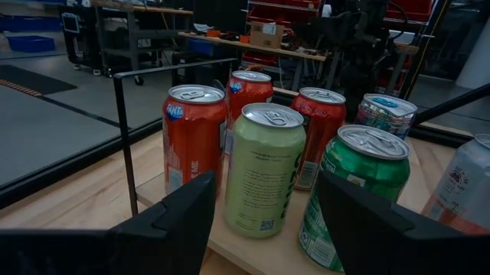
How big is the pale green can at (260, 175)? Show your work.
True span ≈ 13.2 cm
Edge pixels: (252, 238), (271, 103)
Span in pixels = √((271 − 252)² + (238 − 103)²) = 136 px
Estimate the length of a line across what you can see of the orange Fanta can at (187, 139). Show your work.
True span ≈ 5.5 cm
Edge pixels: (163, 139), (219, 139)
Span in pixels = 219 − 163 = 56 px
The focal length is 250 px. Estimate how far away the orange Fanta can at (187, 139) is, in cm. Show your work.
Distance from the camera = focal length × true span ÷ span in pixels = 250 × 5.5 ÷ 56 = 24.6 cm
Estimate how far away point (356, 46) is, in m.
0.58
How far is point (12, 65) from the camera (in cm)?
333.3
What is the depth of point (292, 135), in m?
0.20
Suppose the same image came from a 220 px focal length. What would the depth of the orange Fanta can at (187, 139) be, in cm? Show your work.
Distance from the camera = focal length × true span ÷ span in pixels = 220 × 5.5 ÷ 56 = 21.6 cm
